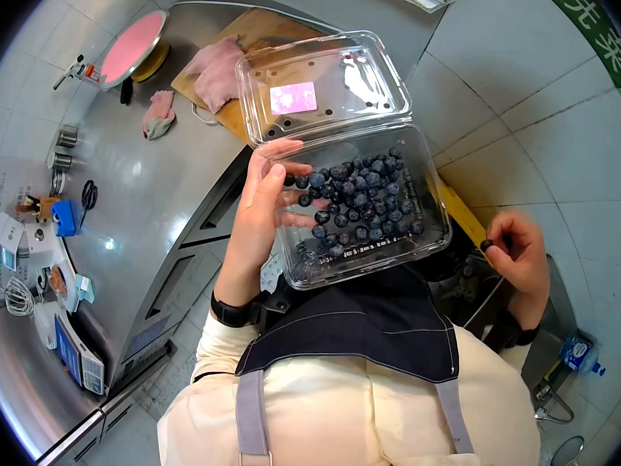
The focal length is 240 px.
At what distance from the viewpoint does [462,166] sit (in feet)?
1.972

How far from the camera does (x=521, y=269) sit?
17.8cm

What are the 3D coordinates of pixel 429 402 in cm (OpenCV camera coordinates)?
(9.6, 13.9, 14.0)

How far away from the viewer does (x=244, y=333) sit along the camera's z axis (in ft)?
0.953

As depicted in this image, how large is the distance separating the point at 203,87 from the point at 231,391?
575 mm

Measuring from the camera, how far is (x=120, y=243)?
0.555 meters

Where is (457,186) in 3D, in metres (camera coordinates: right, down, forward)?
(0.516, -0.167, 0.716)

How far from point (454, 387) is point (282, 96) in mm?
331

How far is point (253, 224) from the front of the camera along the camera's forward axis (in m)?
0.205

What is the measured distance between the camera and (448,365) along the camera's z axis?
6.20 inches

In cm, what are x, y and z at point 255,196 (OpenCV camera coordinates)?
(-4.9, -3.3, 20.6)

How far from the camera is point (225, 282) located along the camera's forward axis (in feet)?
0.809

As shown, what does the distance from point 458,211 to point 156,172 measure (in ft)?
2.581

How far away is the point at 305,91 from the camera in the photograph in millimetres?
229

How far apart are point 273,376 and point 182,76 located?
2.237 feet

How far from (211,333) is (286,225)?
0.177 meters

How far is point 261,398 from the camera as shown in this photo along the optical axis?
0.155 meters
